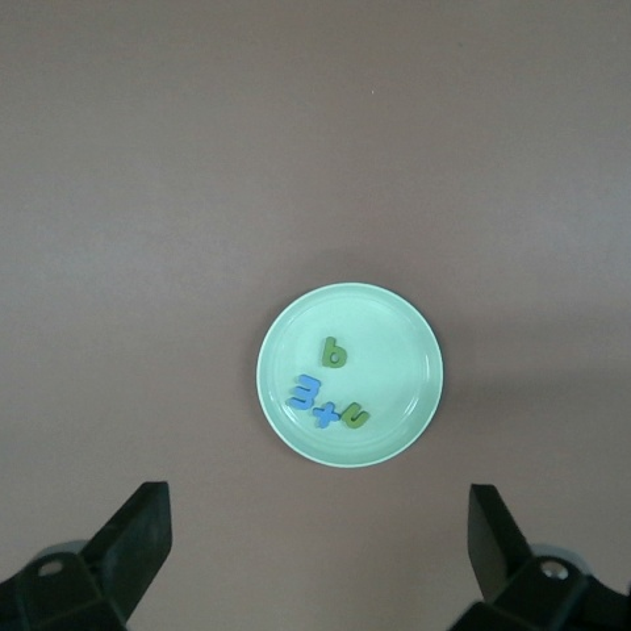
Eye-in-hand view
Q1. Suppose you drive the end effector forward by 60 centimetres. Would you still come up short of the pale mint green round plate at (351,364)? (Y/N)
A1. N

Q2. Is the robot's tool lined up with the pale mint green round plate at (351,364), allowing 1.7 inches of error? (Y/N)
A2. Y

